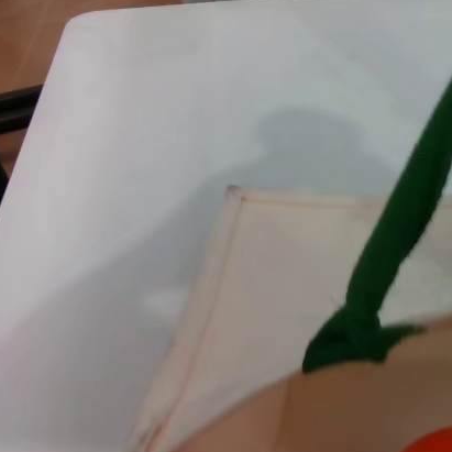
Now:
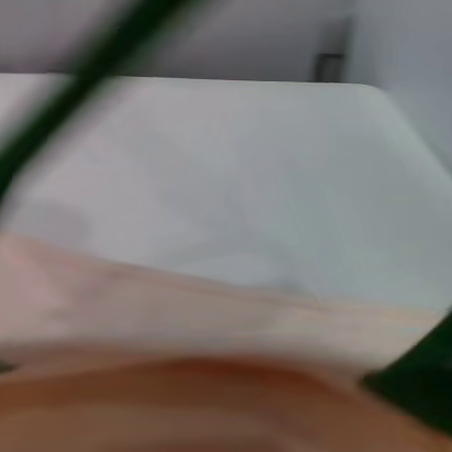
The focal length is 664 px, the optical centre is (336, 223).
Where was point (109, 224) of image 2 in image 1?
[399, 128]
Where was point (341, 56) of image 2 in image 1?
out of view
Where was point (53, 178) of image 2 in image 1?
[344, 91]
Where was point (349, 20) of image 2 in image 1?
out of view
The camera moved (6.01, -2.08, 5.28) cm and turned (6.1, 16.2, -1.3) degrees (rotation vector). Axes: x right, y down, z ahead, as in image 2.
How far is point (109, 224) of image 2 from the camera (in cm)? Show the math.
In image 1: (399, 128)
Lens distortion: small
Without the rotation = (399, 128) rotated by (-6.1, -16.2, 1.3) degrees = (211, 198)
Disparity in x = 211 - 109 = 102 px
Pixels from centre = 211 - 336 = -125 px
Depth = (focal length × move right - pixels from centre × move ahead) / disparity = (664 × 6.01 - (-125) × 5.28) / 102 = (3990.64 - (-660)) / 102 = 4650.64 / 102 = 45.6 cm
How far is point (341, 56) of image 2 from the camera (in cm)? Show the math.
In image 1: out of view, so can't triangulate
Estimated depth ≈ 82.0 cm
